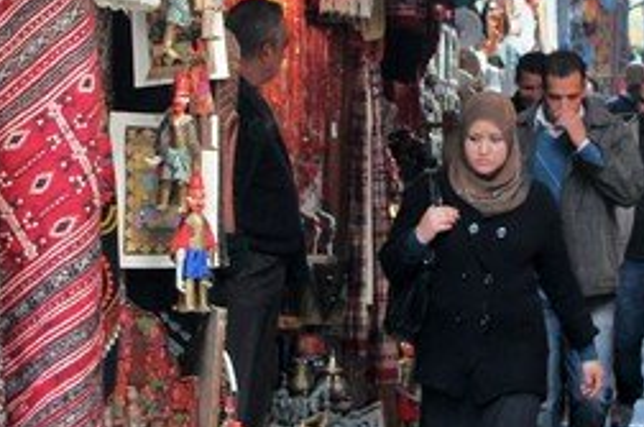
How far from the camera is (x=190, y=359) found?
531cm

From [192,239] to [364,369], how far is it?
369 centimetres

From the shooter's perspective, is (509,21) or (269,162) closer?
(269,162)

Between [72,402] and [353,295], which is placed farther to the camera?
[353,295]

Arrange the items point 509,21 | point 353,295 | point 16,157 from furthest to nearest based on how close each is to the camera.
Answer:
1. point 509,21
2. point 353,295
3. point 16,157

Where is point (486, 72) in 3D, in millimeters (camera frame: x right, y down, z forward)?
(1193, -1017, 13021)

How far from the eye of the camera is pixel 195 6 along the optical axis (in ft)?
15.1

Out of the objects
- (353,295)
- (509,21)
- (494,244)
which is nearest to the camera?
(494,244)

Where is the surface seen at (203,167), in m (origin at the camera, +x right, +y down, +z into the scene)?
(-0.30, -0.12, 4.65)

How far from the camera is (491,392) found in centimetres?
579

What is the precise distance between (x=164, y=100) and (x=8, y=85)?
38.7 inches

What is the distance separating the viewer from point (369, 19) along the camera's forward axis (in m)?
8.21

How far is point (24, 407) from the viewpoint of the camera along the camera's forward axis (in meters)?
3.96

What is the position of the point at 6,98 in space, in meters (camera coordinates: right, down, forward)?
(-0.68, -0.25, 3.93)

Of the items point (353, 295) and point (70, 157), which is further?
point (353, 295)

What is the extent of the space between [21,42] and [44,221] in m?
0.39

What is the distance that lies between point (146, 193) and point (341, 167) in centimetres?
369

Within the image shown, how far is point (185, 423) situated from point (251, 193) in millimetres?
910

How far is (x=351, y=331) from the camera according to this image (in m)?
8.01

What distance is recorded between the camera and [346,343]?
7.97 m

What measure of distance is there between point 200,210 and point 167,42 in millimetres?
436

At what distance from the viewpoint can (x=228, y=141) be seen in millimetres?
5502

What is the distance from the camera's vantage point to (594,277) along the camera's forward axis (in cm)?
710
